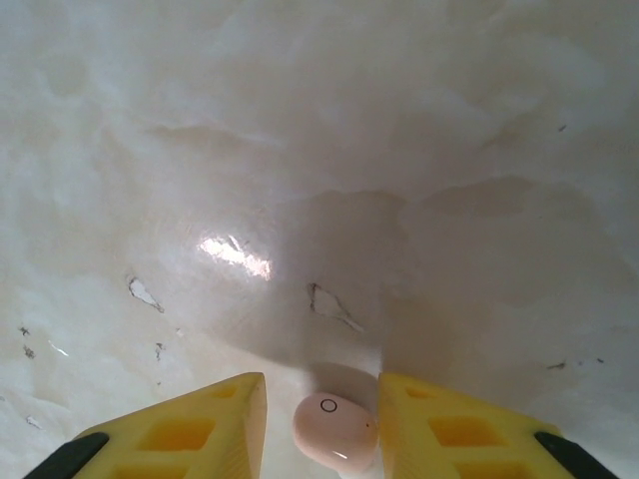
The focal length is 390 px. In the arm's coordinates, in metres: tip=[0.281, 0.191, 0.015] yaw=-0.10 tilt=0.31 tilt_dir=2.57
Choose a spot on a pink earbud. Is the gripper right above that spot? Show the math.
Pink earbud: at (334, 430)
Spot straight below the gripper: (329, 374)
Gap right in the image ≈ 0.004 m
Gap up in the image ≈ -0.009 m
Image right, in the arm's axes = (cos(yaw), sin(yaw)) = (cos(-0.10), sin(-0.10)) = (0.995, -0.100)
Image up, in the arm's axes = (-sin(yaw), cos(yaw)) = (0.100, 0.995)
Move = gap right · image right + gap up · image up = 0.004 · (0.995, -0.100) + (-0.009) · (0.100, 0.995) = (0.003, -0.009) m
Goal = tip + move = (0.281, 0.191) + (0.003, -0.009) = (0.284, 0.182) m
Distance to move = √(0.003² + (-0.009)²) = 0.009 m
Lined up (within 0.02 m)? 0.009 < 0.02, so yes
